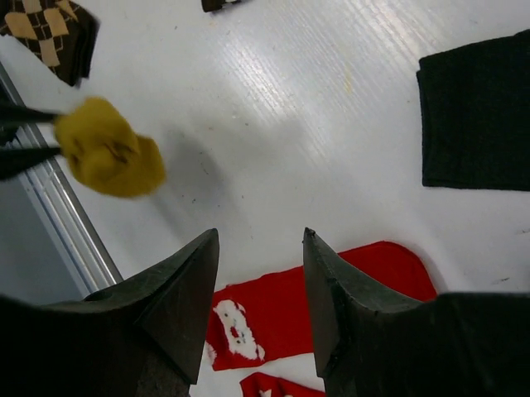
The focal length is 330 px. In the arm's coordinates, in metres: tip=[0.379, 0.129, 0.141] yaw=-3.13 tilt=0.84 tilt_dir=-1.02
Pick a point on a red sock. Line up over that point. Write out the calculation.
Red sock: pixel (260, 385)
Spot straight below the gripper: (346, 194)
Offset right in the picture ≈ -0.081 m
Offset up in the picture ≈ -0.207 m
Picture right, in the arm's axes = (cos(yaw), sin(yaw)) = (cos(-3.13), sin(-3.13)) = (-1.000, -0.012)
Picture up, in the arm's axes = (-sin(yaw), cos(yaw)) = (0.012, -1.000)
Move = offset right × picture right + offset up × picture up = -0.081 × (-1.000, -0.012) + (-0.207) × (0.012, -1.000) = (0.079, 0.208) m
Goal = tip + move = (0.379, 0.129) + (0.079, 0.208) = (0.458, 0.337) m
Length of the move = √(0.079² + 0.208²) = 0.222 m
Lined up to begin with (within 0.02 m)? 0.222 ≥ 0.02, so no
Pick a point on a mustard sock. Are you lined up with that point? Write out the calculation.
Mustard sock: pixel (117, 161)
Spot straight below the gripper: (346, 194)
Offset right in the picture ≈ -0.132 m
Offset up in the picture ≈ 0.028 m
Picture right, in the arm's axes = (cos(yaw), sin(yaw)) = (cos(-3.13), sin(-3.13)) = (-1.000, -0.012)
Picture up, in the arm's axes = (-sin(yaw), cos(yaw)) = (0.012, -1.000)
Move = offset right × picture right + offset up × picture up = -0.132 × (-1.000, -0.012) + 0.028 × (0.012, -1.000) = (0.132, -0.026) m
Goal = tip + move = (0.379, 0.129) + (0.132, -0.026) = (0.511, 0.103) m
Length of the move = √(0.132² + (-0.026)²) = 0.135 m
Lined up (within 0.02 m)? 0.135 ≥ 0.02, so no
